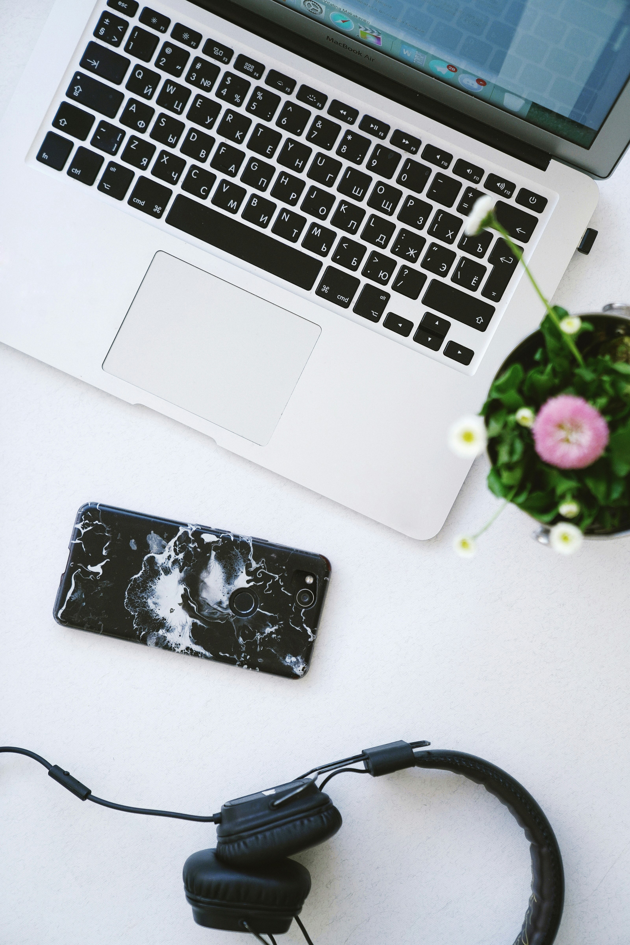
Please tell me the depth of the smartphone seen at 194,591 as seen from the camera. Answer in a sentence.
From the lens, the smartphone seen at 194,591 is about 55.3 cm away.

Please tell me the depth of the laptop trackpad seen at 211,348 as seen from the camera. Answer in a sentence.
From the lens, the laptop trackpad seen at 211,348 is about 53.5 cm away.

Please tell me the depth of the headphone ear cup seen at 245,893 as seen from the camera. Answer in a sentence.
From the lens, the headphone ear cup seen at 245,893 is about 49.4 cm away.

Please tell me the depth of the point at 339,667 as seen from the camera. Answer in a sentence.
From the lens, the point at 339,667 is about 55.4 cm away.

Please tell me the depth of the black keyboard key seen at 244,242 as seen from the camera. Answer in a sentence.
From the lens, the black keyboard key seen at 244,242 is about 52.4 cm away.

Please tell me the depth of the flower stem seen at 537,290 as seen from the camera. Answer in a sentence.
From the lens, the flower stem seen at 537,290 is about 36.3 cm away.

